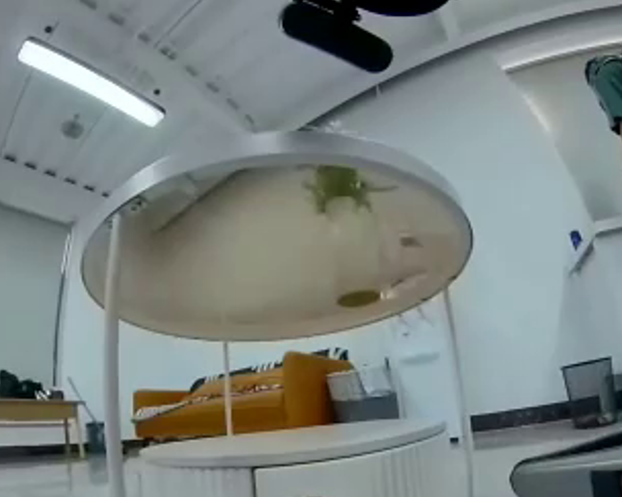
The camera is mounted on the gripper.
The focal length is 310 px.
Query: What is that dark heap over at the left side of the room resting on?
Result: The dark heap is on top of a wooden table.
Query: is the spot at pixel x=461, y=350 behind the spot at pixel x=465, y=185 depth-wise
Result: No
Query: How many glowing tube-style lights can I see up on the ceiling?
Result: Just one
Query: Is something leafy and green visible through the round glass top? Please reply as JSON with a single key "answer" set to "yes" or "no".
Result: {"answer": "yes"}
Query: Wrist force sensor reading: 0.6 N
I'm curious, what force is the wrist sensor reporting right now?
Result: The wrist force sensor is reading 0.6 N.
Query: Tell me if the orange sofa located at x=242, y=397 is nearer to the camera than 300 centimeters.
Result: Yes
